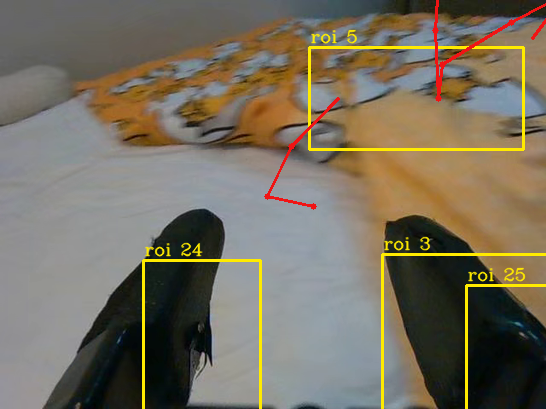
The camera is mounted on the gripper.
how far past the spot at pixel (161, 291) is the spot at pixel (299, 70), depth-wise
I'd say 26.8 inches.
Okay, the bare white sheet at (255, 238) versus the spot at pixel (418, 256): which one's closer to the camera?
Going with the spot at pixel (418, 256).
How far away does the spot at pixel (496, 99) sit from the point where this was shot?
About 19.6 inches.
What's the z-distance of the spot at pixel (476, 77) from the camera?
I'd estimate 22.1 inches.
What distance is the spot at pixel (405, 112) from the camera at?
I'd estimate 15.2 inches.
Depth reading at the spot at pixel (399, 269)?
3.7 inches or so.
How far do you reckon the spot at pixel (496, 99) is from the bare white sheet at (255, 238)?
About 16.0 inches apart.
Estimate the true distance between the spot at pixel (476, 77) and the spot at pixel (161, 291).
About 25.5 inches apart.
